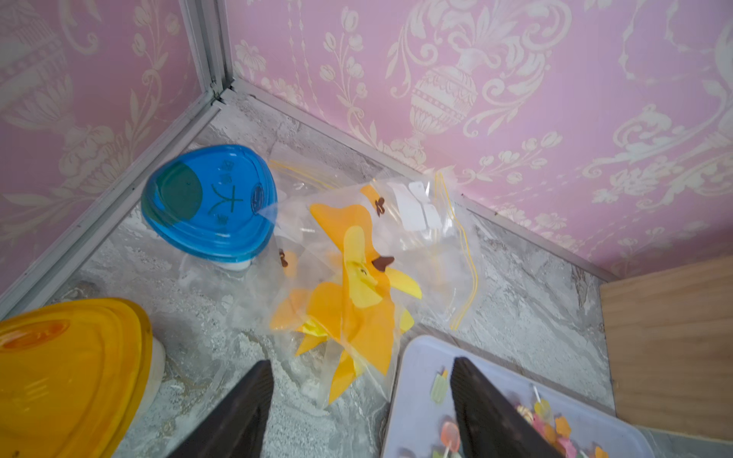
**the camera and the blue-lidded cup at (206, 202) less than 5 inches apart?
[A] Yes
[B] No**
[B] No

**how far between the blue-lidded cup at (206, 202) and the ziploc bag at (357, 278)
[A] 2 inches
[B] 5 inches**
[B] 5 inches

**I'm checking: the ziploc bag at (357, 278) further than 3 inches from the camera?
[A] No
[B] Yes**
[B] Yes

